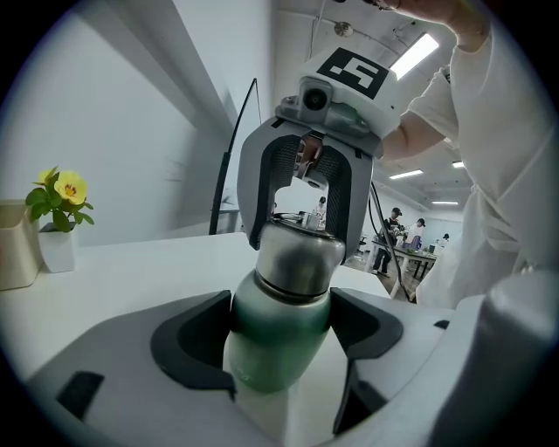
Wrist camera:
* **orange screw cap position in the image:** Can't see any orange screw cap.
